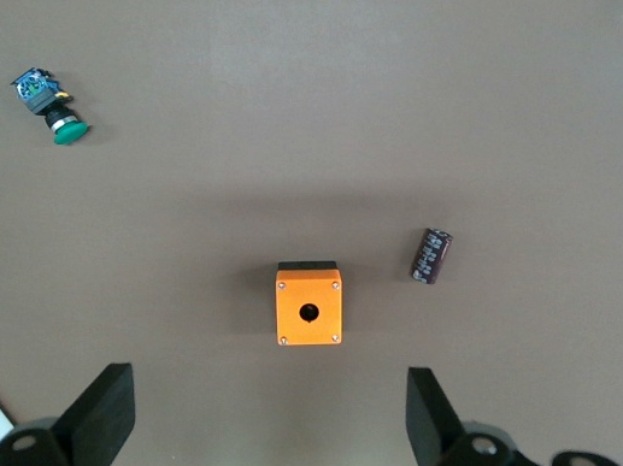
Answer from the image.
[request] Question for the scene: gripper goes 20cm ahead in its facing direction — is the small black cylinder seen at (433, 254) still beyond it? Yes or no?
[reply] yes
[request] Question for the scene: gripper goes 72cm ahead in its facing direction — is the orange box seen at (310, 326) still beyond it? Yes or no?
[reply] no
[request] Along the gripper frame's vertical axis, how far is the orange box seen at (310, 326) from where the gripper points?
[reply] down 0.112m
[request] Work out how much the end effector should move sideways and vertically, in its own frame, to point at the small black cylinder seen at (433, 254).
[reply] right 0.162m and down 0.037m
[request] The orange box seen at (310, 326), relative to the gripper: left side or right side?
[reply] right
